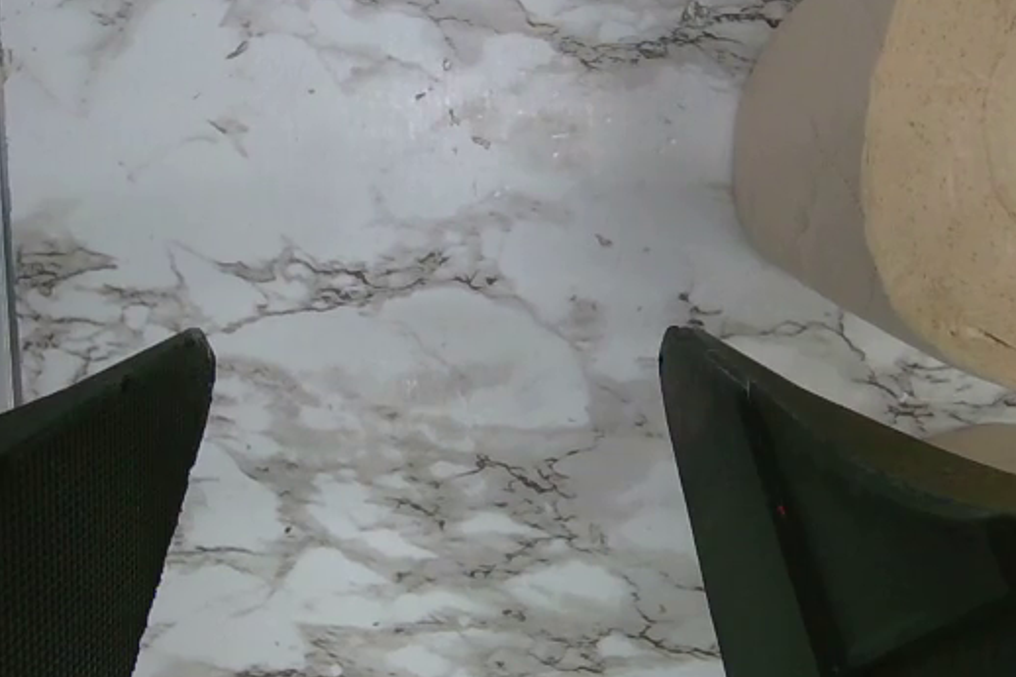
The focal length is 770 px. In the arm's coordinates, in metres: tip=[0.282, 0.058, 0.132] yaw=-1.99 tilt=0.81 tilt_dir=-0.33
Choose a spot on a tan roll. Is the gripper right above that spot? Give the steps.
Tan roll: at (938, 142)
Going straight down, the gripper lands at: (485, 279)
Gap right in the image ≈ 0.097 m
Gap up in the image ≈ 0.038 m
Image right, in the arm's axes = (cos(yaw), sin(yaw)) = (cos(-1.99), sin(-1.99)) = (-0.407, -0.913)
Image up, in the arm's axes = (-sin(yaw), cos(yaw)) = (0.913, -0.407)
Move = gap right × image right + gap up × image up = 0.097 × (-0.407, -0.913) + 0.038 × (0.913, -0.407) = (-0.005, -0.104) m
New position = tip + move = (0.282, 0.058) + (-0.005, -0.104) = (0.277, -0.046) m
Distance to move = √((-0.005)² + (-0.104)²) = 0.104 m
Lined up (within 0.02 m)? 0.104 ≥ 0.02, so no
